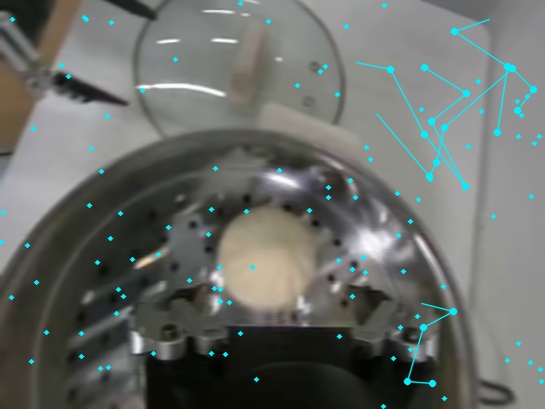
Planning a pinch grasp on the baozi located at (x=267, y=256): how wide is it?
~0.072 m
